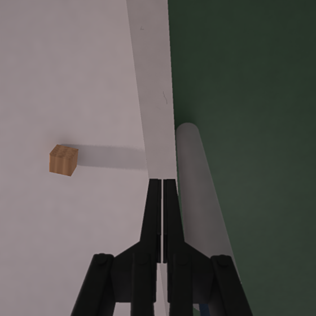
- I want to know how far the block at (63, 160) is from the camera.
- 10.4 inches
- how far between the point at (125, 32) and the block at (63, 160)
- 5.6 inches
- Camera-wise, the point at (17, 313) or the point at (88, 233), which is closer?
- the point at (88, 233)
